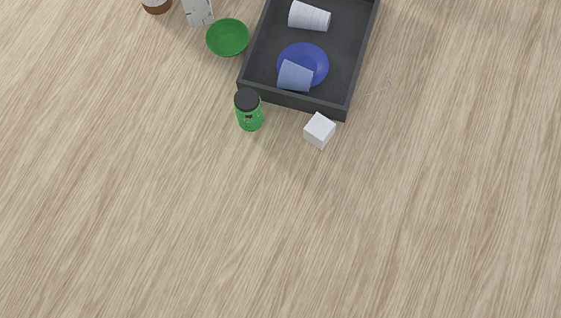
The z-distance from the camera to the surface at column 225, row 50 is 1.54 m.
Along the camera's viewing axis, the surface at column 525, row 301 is 1.28 m out.
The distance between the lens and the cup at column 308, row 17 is 1.49 m.
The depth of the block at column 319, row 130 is 1.39 m.
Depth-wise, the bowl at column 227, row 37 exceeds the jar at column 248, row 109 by 0.22 m.
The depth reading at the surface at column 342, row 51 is 1.53 m.
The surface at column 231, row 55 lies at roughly 1.49 m from the camera.
